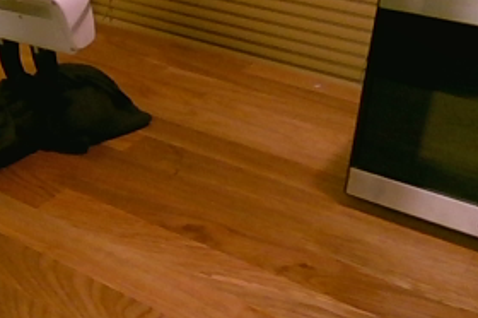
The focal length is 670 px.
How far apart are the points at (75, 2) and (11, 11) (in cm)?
9.1
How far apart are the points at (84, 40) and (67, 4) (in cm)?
4.5
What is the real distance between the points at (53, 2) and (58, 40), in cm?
4.8
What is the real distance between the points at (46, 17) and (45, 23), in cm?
0.7
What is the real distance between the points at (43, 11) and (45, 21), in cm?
1.1
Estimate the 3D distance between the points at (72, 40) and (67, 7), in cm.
3.6
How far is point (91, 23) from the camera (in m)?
0.726
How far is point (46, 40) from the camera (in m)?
0.742
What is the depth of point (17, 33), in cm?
76.4
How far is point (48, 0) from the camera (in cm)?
70.2
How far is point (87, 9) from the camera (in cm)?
71.8
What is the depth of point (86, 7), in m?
0.716
